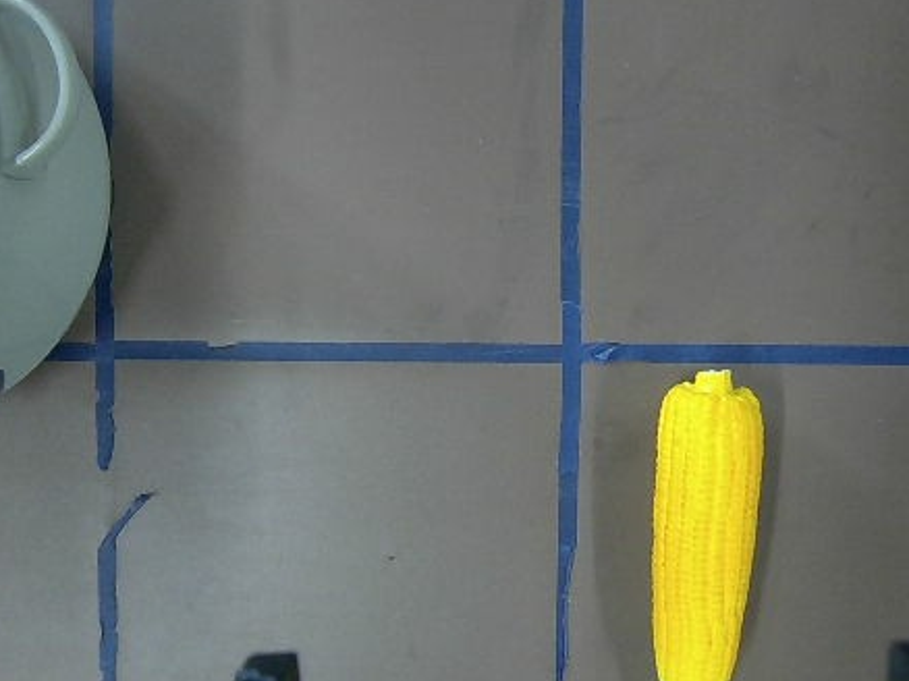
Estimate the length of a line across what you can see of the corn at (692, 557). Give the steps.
Physical size ~ 4.8 cm
Edges: (653, 555), (752, 561)
Size in pixels = sqrt((752 - 653)**2 + (561 - 555)**2) = 99 px
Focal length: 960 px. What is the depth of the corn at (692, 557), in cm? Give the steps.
Depth = focal length * physical size / size in pixels = 960 * 4.8 / 99 = 46.5 cm
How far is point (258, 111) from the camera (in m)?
0.50
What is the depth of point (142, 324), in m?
0.50
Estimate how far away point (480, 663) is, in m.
0.51
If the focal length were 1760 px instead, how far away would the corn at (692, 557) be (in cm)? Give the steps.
Depth = focal length * physical size / size in pixels = 1760 * 4.8 / 99 = 85.3 cm
